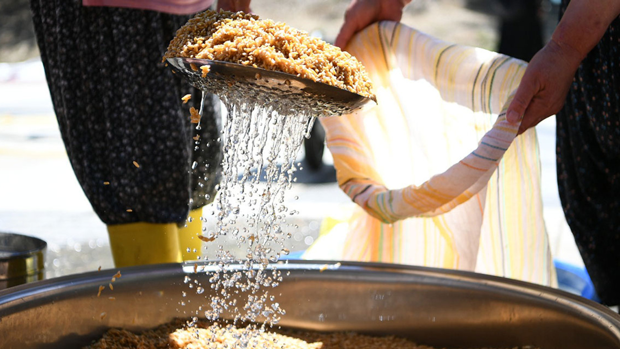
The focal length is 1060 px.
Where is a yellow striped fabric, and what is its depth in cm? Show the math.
Pixel: (438, 163)
Endpoints: (383, 22), (478, 271)
Apparent size = √((478 - 383)² + (271 - 22)²) = 267 px
Physical size ≈ 54.9 cm
Distance = focal length × physical size / apparent size = 1060 × 54.9 / 267 = 218.0 cm
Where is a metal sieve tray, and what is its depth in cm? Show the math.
Pixel: (268, 86)
Endpoints: (169, 63), (374, 103)
Apparent size = √((374 - 169)² + (103 - 63)²) = 209 px
Physical size ≈ 33.8 cm
Distance = focal length × physical size / apparent size = 1060 × 33.8 / 209 = 171.4 cm
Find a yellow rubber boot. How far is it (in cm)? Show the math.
Pixel: (144, 243)
Endpoints: (110, 243), (178, 244)
Apparent size = √((178 - 110)² + (244 - 243)²) = 68 px
Physical size ≈ 14.0 cm
Distance = focal length × physical size / apparent size = 1060 × 14.0 / 68 = 218.2 cm
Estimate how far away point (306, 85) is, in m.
1.681
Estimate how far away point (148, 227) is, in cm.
215.9
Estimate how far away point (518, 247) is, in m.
2.134
